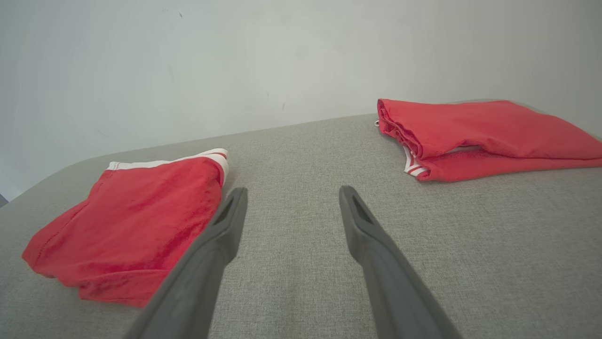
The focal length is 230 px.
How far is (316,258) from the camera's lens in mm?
194

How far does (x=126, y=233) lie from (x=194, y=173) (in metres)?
0.085

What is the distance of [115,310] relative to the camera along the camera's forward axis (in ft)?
0.631

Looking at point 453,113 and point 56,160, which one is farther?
point 56,160

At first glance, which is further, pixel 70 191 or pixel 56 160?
pixel 56 160

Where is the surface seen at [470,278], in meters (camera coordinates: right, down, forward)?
(0.120, 0.065, 0.162)

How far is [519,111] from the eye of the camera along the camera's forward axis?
0.280m

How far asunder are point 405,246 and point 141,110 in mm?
752

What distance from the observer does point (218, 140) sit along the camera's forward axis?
44.8 cm

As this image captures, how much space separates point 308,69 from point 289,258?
0.495 m

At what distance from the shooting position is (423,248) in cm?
18.5

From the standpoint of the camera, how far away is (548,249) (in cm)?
16.6

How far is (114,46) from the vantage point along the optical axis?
0.553 metres

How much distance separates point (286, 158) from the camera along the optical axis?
32.5cm

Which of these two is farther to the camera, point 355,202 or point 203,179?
point 203,179

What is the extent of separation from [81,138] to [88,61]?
253 mm

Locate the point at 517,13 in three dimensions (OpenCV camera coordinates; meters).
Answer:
(0.448, -0.362, 0.449)

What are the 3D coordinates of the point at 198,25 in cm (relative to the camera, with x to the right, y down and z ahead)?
(-23.9, -37.4, 51.8)

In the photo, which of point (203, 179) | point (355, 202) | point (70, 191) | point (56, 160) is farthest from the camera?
point (56, 160)

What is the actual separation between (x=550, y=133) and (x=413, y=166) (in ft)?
0.502

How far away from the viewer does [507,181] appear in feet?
0.733

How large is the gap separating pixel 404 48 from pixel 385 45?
0.140 ft

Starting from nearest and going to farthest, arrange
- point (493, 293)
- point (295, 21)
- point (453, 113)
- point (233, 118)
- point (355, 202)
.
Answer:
1. point (355, 202)
2. point (493, 293)
3. point (453, 113)
4. point (295, 21)
5. point (233, 118)
